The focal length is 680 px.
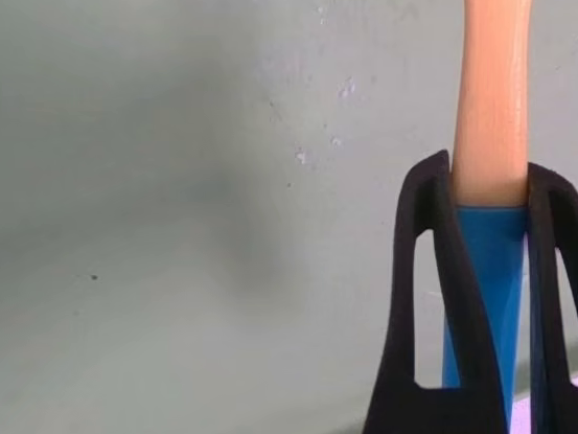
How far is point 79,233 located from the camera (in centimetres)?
23.4

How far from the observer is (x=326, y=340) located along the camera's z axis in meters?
0.239

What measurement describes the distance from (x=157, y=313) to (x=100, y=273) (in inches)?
0.86

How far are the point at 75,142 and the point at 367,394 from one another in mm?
128

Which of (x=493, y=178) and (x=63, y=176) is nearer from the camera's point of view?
(x=493, y=178)

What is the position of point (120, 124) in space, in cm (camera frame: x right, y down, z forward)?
(-5.1, -2.9, 22.9)

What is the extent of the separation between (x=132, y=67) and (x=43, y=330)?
8.9 cm

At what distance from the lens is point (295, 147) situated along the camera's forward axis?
0.753 feet

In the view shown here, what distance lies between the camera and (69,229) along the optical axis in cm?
23.4

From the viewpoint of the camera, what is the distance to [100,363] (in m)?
0.240

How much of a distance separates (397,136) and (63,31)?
0.109 m

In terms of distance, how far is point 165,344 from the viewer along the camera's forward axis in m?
0.239

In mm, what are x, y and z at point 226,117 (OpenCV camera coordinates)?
(-19, -32, 228)

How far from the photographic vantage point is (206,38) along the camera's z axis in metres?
0.225

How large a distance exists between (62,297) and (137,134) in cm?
5.8

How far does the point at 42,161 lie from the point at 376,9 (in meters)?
0.116

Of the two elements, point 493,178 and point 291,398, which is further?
point 291,398

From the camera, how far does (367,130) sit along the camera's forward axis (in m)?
0.229

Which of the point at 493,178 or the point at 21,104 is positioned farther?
the point at 21,104

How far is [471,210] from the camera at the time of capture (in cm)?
11.6

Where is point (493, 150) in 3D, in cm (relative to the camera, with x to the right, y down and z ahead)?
(3.6, -1.2, 11.4)
